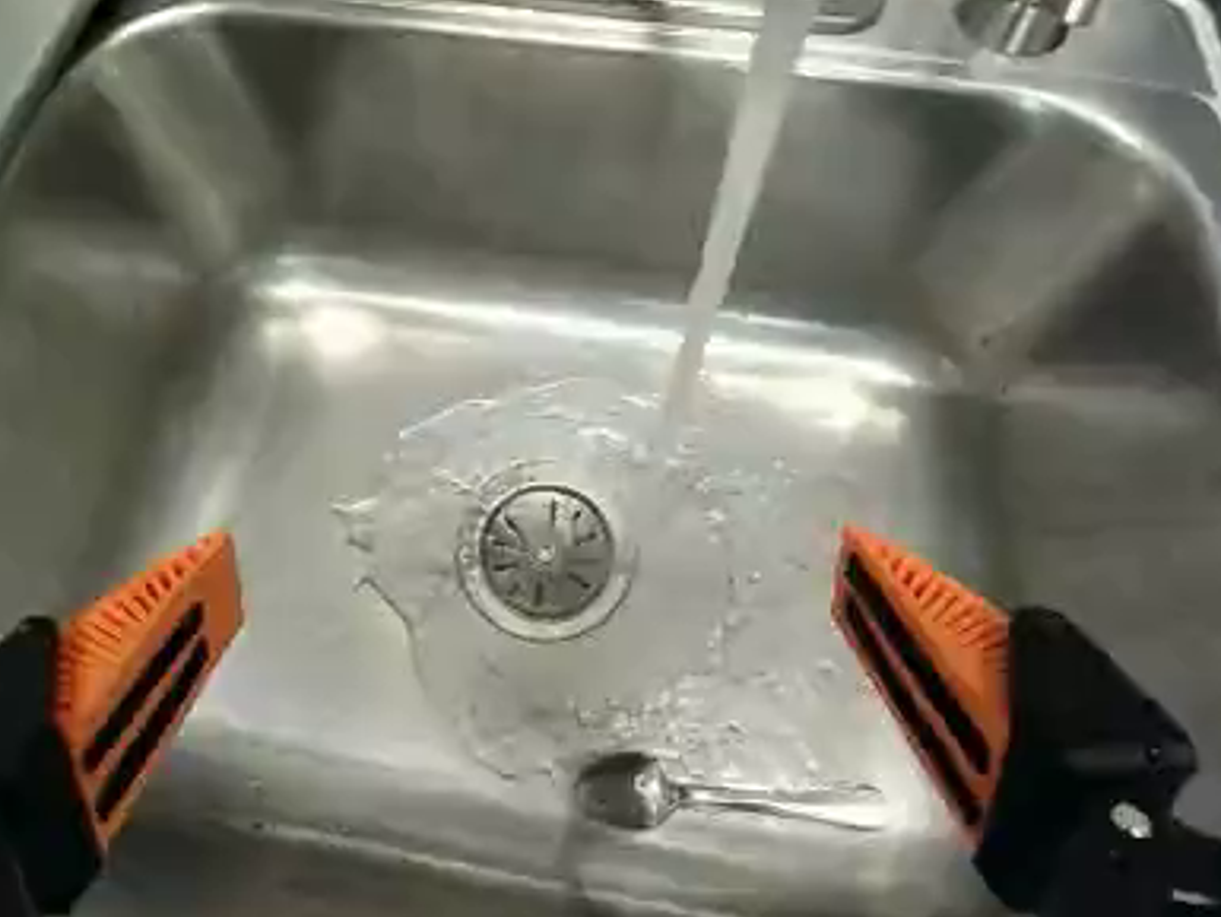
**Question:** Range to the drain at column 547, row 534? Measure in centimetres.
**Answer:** 47.9 centimetres

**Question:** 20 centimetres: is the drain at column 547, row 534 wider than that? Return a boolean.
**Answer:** False

